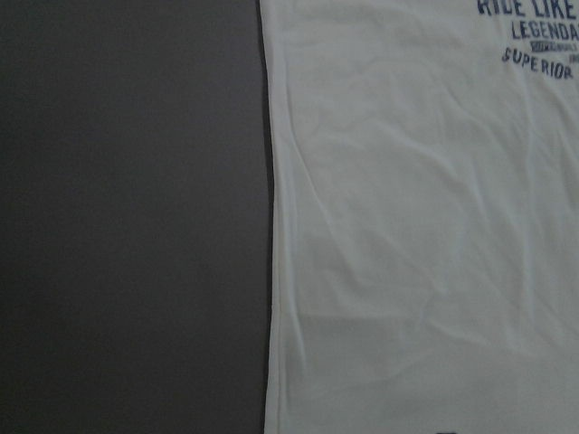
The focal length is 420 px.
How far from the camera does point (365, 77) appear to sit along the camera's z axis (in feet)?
0.778

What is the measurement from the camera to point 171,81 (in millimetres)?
214

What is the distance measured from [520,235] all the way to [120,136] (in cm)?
22.4

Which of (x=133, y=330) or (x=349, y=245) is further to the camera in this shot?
(x=349, y=245)

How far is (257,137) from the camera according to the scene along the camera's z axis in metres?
0.221

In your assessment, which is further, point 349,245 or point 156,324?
point 349,245

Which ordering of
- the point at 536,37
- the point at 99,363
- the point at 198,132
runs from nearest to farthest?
1. the point at 99,363
2. the point at 198,132
3. the point at 536,37

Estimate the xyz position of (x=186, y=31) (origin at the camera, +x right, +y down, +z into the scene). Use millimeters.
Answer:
(-54, -99, 220)

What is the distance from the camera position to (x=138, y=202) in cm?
20.3

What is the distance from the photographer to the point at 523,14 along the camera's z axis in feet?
0.871

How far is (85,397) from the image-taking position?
187 millimetres

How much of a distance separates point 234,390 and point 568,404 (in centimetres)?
18.5

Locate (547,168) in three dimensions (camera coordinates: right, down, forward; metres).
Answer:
(0.153, -0.030, 0.250)

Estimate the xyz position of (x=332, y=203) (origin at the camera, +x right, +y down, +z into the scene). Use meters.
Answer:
(0.022, -0.008, 0.223)

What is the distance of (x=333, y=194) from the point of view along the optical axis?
224 mm

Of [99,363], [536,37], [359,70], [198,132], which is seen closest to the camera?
[99,363]

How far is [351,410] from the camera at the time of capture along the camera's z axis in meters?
0.207

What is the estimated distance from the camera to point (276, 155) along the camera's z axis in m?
0.221

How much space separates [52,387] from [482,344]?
21.4 cm

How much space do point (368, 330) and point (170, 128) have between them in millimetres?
144

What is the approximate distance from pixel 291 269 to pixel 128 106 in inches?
4.53

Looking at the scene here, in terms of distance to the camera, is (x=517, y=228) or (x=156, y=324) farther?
(x=517, y=228)

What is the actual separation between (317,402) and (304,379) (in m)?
0.013
